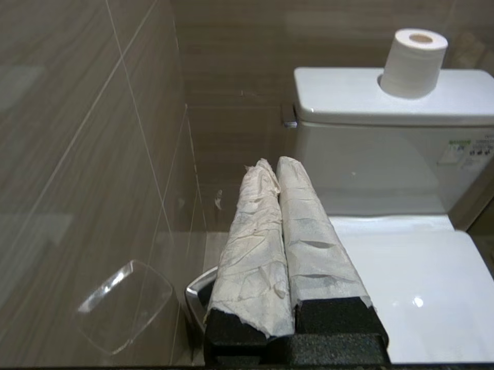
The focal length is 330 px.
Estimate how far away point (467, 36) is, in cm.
75.4
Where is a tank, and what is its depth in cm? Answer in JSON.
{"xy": [391, 149], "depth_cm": 66.7}
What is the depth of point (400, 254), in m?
0.767
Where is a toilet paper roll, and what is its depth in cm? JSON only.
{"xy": [414, 61], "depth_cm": 59.7}
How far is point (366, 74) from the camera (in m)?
0.705
